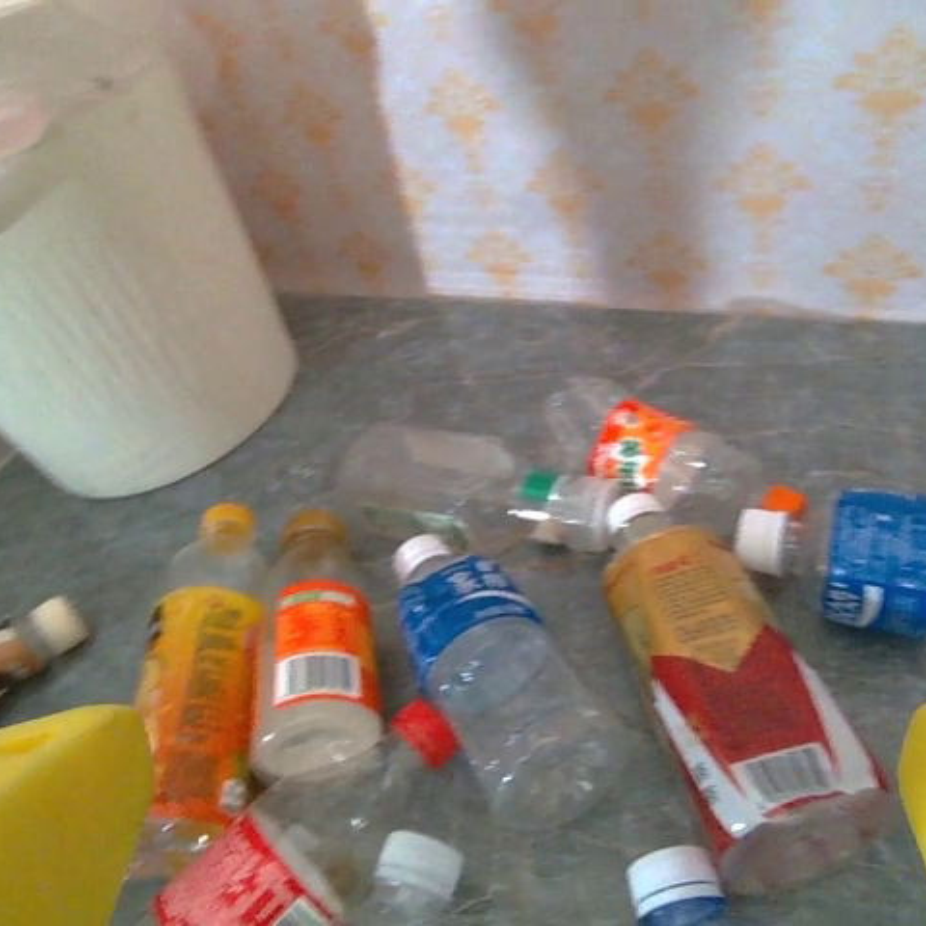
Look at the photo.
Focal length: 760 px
With the blue-label bottle near x=487, y=647 as the goal, is the required motion of the bin near x=91, y=328 to the left or to the right in the image? right
Take the blue-label bottle near x=487, y=647 as the reference point: in the frame, is the bin near x=91, y=328 up or down from it? up
